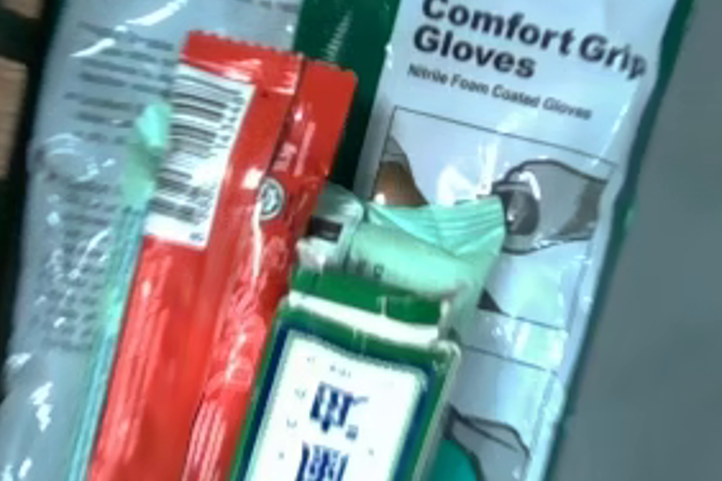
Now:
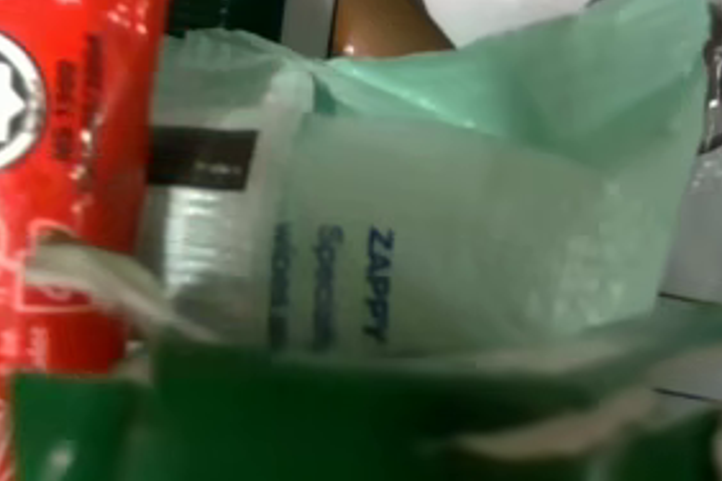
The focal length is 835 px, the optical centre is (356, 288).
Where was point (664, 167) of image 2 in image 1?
[492, 253]
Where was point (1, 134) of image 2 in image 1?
[269, 210]
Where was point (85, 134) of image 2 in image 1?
[292, 214]
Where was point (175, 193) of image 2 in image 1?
[313, 241]
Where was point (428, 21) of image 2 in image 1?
[414, 187]
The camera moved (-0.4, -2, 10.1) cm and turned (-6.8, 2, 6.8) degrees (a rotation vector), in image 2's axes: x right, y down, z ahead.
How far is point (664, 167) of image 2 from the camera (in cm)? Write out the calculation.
In image 1: (492, 253)
Lens distortion: small
Corrected for the turn = (492, 253) rotated by (6.8, -2, -6.8) degrees = (453, 139)
Parallax in x = 453 - 664 = -211 px
Pixels from centre = 453 - 356 = 97 px
Depth = (focal length * move right - pixels from centre * move ahead) / parallax = (835 * (-0.4) - 97 * 10.1) / (-211) = (-334 - 979.7) / (-211) = -1313.7 / (-211) = 6.2 cm
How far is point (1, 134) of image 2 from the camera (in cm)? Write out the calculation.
In image 1: (269, 210)
Lens distortion: small
Corrected for the turn = (269, 210) rotated by (6.8, -2, -6.8) degrees = (223, 121)
Parallax in x = 223 - 1 = 222 px
Pixels from centre = 223 - 356 = -133 px
Depth = (focal length * move right - pixels from centre * move ahead) / parallax = (835 * (-0.4) - (-133) * 10.1) / 222 = (-334 - (-1343.3)) / 222 = 1009.3 / 222 = 4.5 cm
